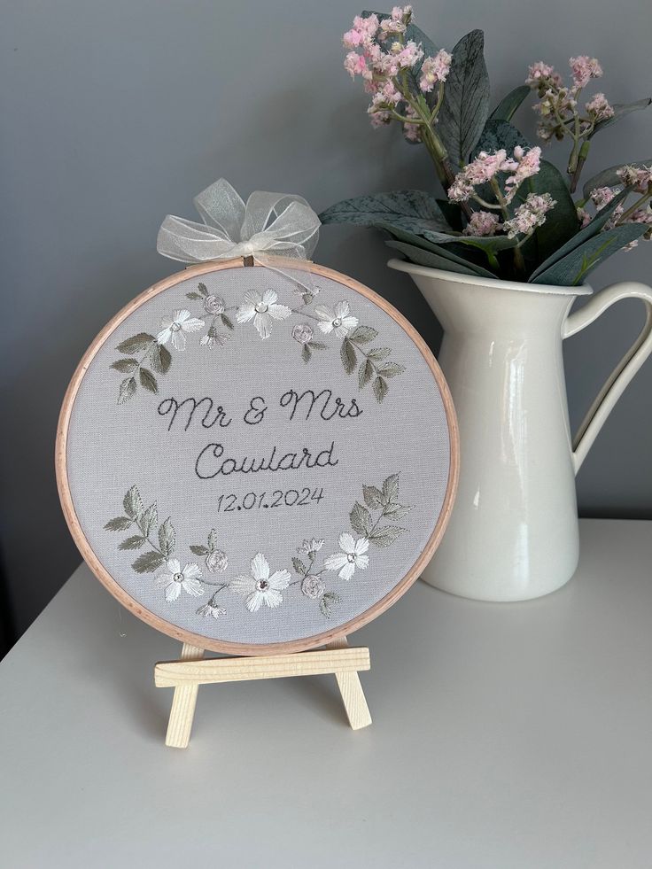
Prompt: Width across the embroidery hoop, please.
Response: 7.2 in

Prompt: Width across the light gray linen fabric, please.
Response: 7.0 in

Prompt: So how far away from us is the white organza ribbon bow in this picture?
Response: 22.6 in

Prompt: If I'm looking through this camera, how far away is the pitcher rim?
Response: 22.9 in

Prompt: The pitcher rim — real length?
Response: 4.0 in

Prompt: length the white organza ribbon bow please
Response: 3.1 in

